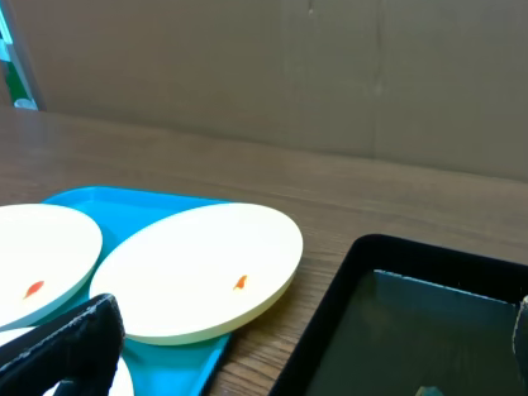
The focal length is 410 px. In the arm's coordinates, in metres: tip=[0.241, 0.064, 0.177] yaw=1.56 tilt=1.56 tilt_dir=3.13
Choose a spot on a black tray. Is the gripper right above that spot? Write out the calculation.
Black tray: pixel (405, 337)
Spot straight below the gripper: below the picture
Error right in the picture ≈ 0.070 m
Error up in the picture ≈ 0.161 m
Picture right, in the arm's axes = (cos(yaw), sin(yaw)) = (cos(1.56), sin(1.56)) = (0.011, 1.000)
Picture up, in the arm's axes = (-sin(yaw), cos(yaw)) = (-1.000, 0.011)
Move = error right · picture right + error up · picture up = 0.070 · (0.011, 1.000) + 0.161 · (-1.000, 0.011) = (-0.160, 0.072) m
Target = tip + move = (0.241, 0.064) + (-0.160, 0.072) = (0.081, 0.136) m
Distance to move = √((-0.160)² + 0.072²) = 0.175 m
Lined up (within 0.02 m)? 0.175 ≥ 0.02, so no
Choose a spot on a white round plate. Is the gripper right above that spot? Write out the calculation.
White round plate: pixel (6, 257)
Spot straight below the gripper: below the picture
Error right in the picture ≈ -0.303 m
Error up in the picture ≈ 0.250 m
Picture right, in the arm's axes = (cos(yaw), sin(yaw)) = (cos(1.56), sin(1.56)) = (0.011, 1.000)
Picture up, in the arm's axes = (-sin(yaw), cos(yaw)) = (-1.000, 0.011)
Move = error right · picture right + error up · picture up = -0.303 · (0.011, 1.000) + 0.250 · (-1.000, 0.011) = (-0.253, -0.300) m
Target = tip + move = (0.241, 0.064) + (-0.253, -0.300) = (-0.012, -0.236) m
Distance to move = √((-0.253)² + (-0.300)²) = 0.392 m
Lined up (within 0.02 m)? 0.392 ≥ 0.02, so no
